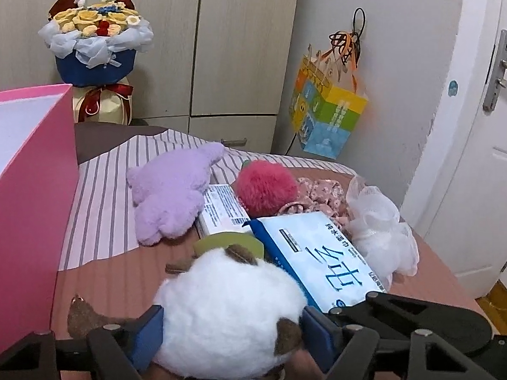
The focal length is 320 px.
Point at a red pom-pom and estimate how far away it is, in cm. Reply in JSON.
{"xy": [263, 187], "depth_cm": 27.0}
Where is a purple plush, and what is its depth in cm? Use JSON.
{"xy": [168, 187], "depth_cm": 25.7}
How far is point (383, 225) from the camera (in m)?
0.236
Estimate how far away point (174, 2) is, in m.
0.730
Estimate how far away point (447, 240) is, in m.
0.778
